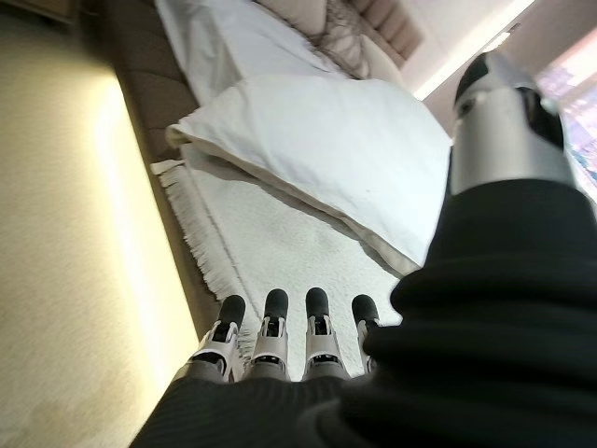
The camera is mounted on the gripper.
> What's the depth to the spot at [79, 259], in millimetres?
592mm or so.
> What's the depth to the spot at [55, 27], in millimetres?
821mm or so.
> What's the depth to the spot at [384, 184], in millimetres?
603mm or so.
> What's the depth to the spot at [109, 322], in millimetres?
570mm or so.
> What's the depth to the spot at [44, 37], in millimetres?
781mm or so.
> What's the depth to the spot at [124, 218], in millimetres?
691mm or so.
